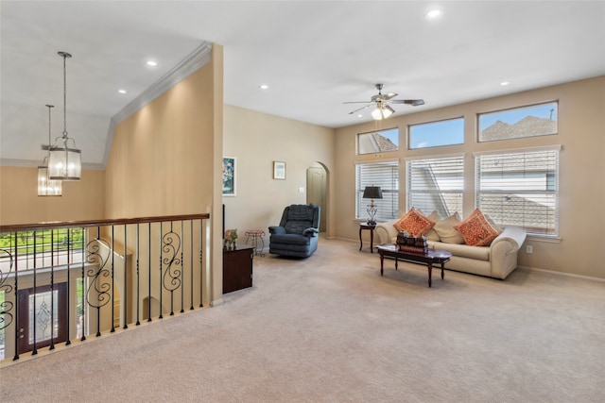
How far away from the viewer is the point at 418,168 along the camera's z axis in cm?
627

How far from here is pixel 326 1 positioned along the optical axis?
261 cm

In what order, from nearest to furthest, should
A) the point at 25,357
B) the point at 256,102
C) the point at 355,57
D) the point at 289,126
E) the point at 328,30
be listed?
the point at 25,357, the point at 328,30, the point at 355,57, the point at 256,102, the point at 289,126

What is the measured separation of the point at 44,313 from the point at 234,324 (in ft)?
22.9

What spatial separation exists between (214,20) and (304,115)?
3747mm

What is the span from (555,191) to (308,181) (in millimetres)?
5140

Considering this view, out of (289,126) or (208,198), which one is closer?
(208,198)

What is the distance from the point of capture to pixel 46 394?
6.12ft

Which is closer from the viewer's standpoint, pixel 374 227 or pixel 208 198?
pixel 208 198

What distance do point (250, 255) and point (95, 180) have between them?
608cm

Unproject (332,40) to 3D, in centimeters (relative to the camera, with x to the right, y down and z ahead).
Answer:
(33, -181, 327)

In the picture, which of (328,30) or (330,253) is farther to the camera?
(330,253)

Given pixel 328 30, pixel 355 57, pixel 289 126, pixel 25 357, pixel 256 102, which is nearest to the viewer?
pixel 25 357

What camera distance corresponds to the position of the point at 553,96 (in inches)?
181

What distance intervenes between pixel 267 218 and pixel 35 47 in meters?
4.38

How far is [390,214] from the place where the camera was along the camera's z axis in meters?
6.77

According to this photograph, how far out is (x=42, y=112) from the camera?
5781 mm

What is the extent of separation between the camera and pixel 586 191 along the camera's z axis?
435cm

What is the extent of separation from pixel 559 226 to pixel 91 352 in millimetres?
6220

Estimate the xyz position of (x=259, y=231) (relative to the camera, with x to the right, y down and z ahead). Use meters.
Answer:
(-0.86, 0.61, 5.84)

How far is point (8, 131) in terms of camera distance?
232 inches

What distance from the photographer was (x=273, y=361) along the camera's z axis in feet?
7.35

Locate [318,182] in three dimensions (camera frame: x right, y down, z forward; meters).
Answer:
(0.44, -0.54, 8.30)
